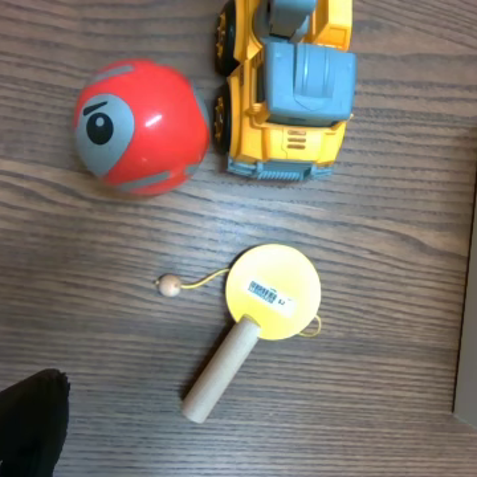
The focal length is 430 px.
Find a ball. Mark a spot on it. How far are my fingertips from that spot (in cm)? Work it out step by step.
Where the fingertips would meet: at (276, 392), depth ≈ 9.5 cm
Ball: at (141, 123), depth ≈ 16.8 cm
Forward = object depth - fingertip depth = 16.8 - 9.5 = 7.3 cm
Right of the fingertips ≈ -5.4 cm
Down from the fingertips ≈ -7.9 cm
Distance = √(forward² + right² + down²) = √(7.3² + (-5.4)² + (-7.9)²) = 12.0 cm
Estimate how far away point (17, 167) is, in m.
0.207
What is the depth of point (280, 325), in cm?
22.6
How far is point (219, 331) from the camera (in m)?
0.234
